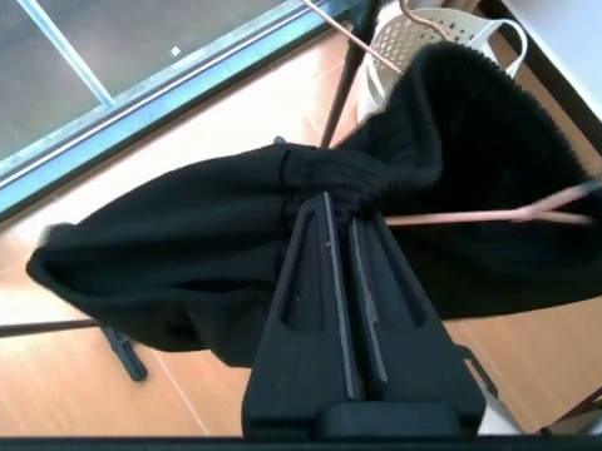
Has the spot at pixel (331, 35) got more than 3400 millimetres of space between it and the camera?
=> No
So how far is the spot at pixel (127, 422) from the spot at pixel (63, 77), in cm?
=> Roughly 94.2 centimetres
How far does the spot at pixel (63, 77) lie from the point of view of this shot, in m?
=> Roughly 1.023 metres
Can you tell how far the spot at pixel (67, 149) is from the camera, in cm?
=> Roughly 123.3 centimetres
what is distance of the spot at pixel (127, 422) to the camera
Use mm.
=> Roughly 1151 millimetres
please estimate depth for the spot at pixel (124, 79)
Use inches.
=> Roughly 46.0 inches
